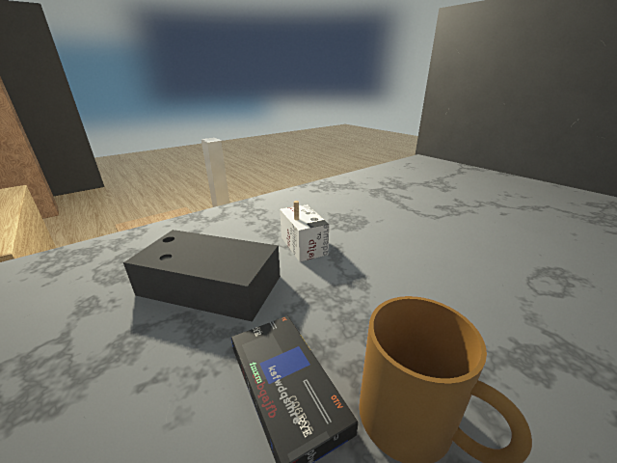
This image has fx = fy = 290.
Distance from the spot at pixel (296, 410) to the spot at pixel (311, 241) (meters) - 0.245 m
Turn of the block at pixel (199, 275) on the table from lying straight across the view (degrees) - 16 deg
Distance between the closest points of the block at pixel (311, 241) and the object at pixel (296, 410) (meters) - 0.132 m
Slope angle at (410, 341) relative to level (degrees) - 90 deg
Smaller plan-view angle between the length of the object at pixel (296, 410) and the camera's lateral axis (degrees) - 62 deg
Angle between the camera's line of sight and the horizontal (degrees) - 28 deg
